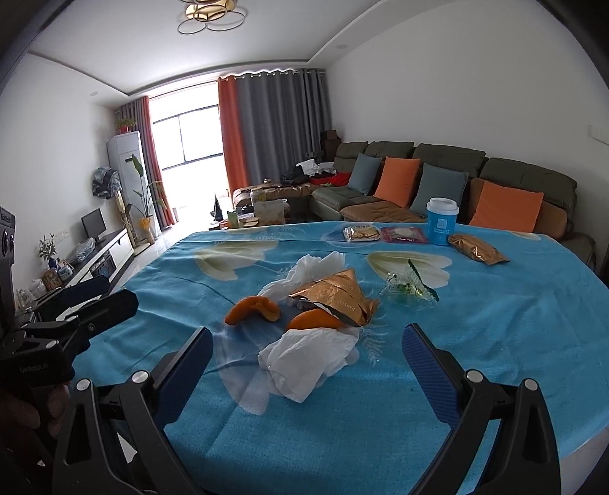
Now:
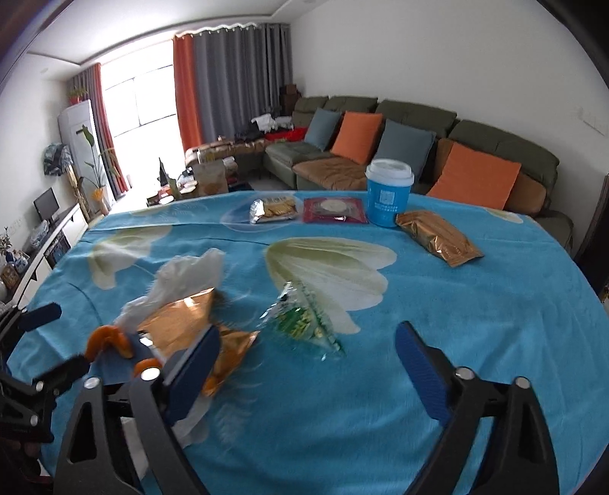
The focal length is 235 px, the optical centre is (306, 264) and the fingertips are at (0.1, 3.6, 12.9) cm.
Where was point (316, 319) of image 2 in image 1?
[417, 287]
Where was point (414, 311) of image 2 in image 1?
[468, 289]
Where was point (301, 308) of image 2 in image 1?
[406, 281]
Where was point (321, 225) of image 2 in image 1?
[398, 244]
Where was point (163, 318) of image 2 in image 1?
[316, 287]
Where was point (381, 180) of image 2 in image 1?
[437, 211]
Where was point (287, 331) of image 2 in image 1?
[399, 294]
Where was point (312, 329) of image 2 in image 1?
[414, 292]
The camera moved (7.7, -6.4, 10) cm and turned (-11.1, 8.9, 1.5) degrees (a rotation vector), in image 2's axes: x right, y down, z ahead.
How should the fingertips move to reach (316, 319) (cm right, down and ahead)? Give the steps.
Match in image 1: (417, 287)
Lens distortion: small
With the camera's turn undone = (417, 287) rotated by (11.1, -8.9, -1.5) degrees = (375, 239)
Shift in y = 239 - 319 = -80 px
Pixels from centre = 239 - 264 = -25 px
Depth = (focal length * move down - pixels from centre * move ahead) / shift = (235 * (-6.4) - (-25) * 10) / (-80) = (-1504 - (-250)) / (-80) = -1254 / (-80) = 15.7 cm
Right of the camera ~ 0.7 cm
Down from the camera ~ 3.8 cm
Offset = (right, down, depth) - fingertips = (0.7, 3.8, 15.7) - (0.1, 3.6, 12.9) = (0.6, 0.2, 2.8) cm
Between the fingers? no
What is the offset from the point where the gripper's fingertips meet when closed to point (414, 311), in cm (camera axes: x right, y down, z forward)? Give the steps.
Match in image 1: (468, 289)
Lens distortion: large, but it mostly cancels out here
With the camera's turn undone = (468, 289) rotated by (11.1, -8.9, -1.5) degrees = (419, 240)
Shift in y = 240 - 311 = -71 px
Pixels from centre = 240 - 264 = -24 px
Depth = (focal length * move down - pixels from centre * move ahead) / shift = (235 * (-6.4) - (-24) * 10) / (-71) = (-1504 - (-240)) / (-71) = -1264 / (-71) = 17.8 cm
Right of the camera ~ 9.1 cm
Down from the camera ~ 3.9 cm
Offset = (right, down, depth) - fingertips = (9.1, 3.9, 17.8) - (0.1, 3.6, 12.9) = (9.0, 0.3, 4.9) cm
Between the fingers? no
